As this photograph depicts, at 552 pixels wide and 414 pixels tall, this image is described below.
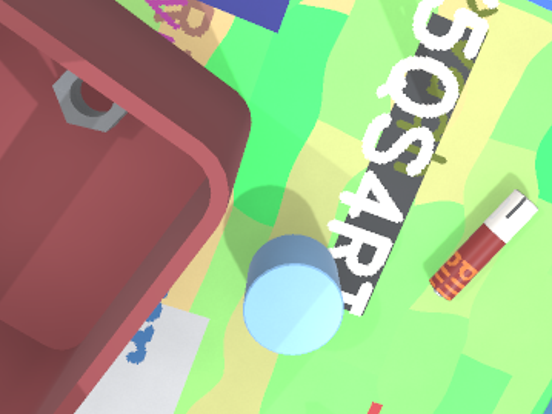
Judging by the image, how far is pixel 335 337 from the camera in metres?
0.228

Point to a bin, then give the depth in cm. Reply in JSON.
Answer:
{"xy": [9, 211], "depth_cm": 21.2}

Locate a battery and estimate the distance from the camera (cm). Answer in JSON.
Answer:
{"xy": [483, 245], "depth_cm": 20.6}

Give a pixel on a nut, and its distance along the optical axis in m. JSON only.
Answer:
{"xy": [80, 108], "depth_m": 0.195}

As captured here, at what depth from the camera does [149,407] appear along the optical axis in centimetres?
23.7

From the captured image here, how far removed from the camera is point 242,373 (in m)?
0.232

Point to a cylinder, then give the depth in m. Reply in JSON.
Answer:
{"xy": [292, 296], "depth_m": 0.194}

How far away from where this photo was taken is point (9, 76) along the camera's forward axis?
200mm

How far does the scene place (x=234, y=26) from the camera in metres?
0.197

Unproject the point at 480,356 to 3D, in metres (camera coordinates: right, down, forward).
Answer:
(0.076, 0.056, 0.230)

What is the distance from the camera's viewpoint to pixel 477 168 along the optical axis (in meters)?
0.208

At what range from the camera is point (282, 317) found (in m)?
0.196

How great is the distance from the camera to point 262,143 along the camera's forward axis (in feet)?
0.681
